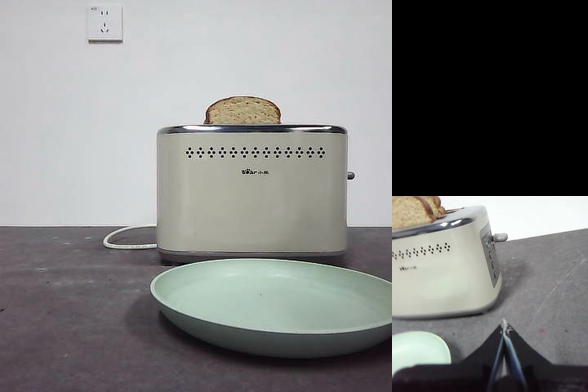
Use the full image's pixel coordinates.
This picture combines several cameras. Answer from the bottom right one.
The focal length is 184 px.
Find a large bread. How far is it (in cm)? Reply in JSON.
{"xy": [402, 212], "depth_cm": 31.7}
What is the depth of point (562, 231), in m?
0.71
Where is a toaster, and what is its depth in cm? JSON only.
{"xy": [432, 265], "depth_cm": 30.0}
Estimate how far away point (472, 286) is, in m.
0.32
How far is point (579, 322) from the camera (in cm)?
30.0
